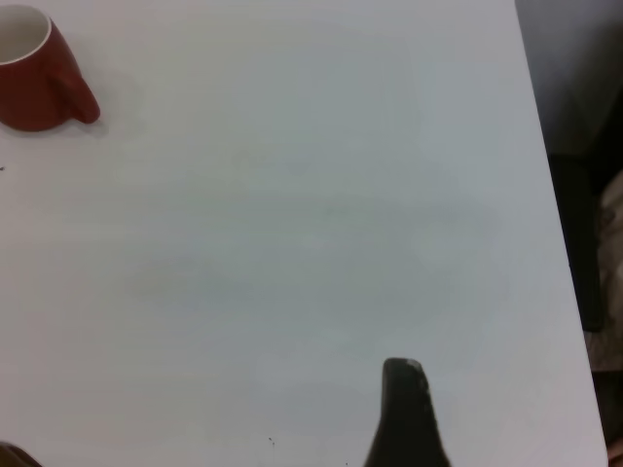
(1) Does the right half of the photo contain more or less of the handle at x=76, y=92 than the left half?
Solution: less
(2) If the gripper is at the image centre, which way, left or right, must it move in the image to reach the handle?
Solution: left
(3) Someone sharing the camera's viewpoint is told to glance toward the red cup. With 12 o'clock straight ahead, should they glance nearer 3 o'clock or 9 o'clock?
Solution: 9 o'clock
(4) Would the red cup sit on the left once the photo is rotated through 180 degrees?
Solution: no
